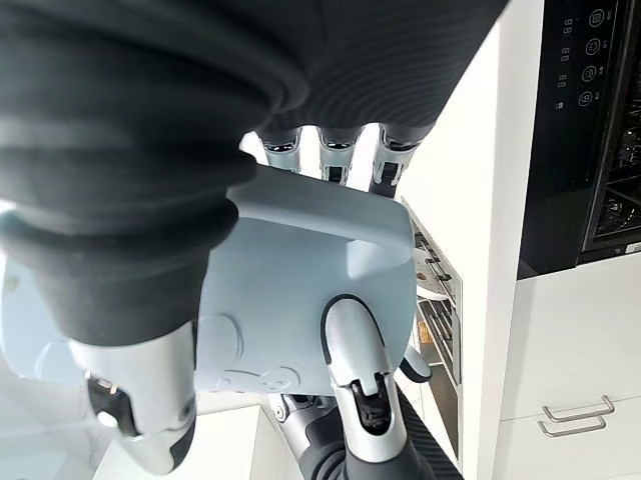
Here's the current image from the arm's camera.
Which one's nearer, pixel (292, 337) or pixel (611, 56)?
Answer: pixel (292, 337)
In three-dimensional space, how far apart are pixel (15, 330) and pixel (387, 332)? I need it in centimeters.
Answer: 13
In this picture, how far from the camera is pixel (15, 330)? I need it in centimeters.
Answer: 10
Please compare pixel (387, 332) and pixel (212, 75) and say which is nearer to the camera.
Answer: pixel (212, 75)
Distance of pixel (625, 206) from the lens? I need it in centimeters.
Answer: 40
